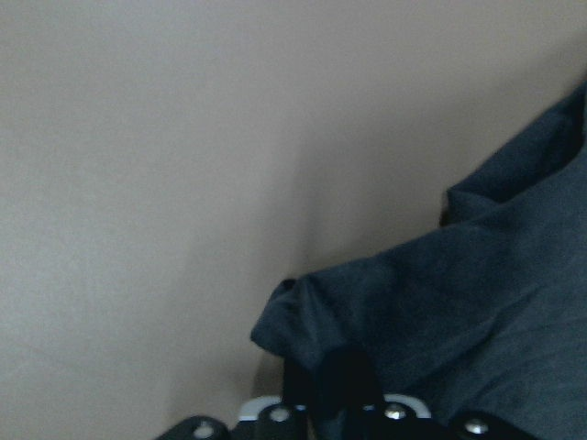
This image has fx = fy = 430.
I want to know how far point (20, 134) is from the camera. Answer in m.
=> 0.15
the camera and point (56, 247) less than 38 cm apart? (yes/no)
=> yes
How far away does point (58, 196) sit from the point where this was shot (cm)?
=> 15
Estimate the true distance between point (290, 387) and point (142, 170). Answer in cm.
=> 9
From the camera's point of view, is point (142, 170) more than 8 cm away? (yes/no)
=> yes
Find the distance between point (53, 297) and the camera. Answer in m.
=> 0.15
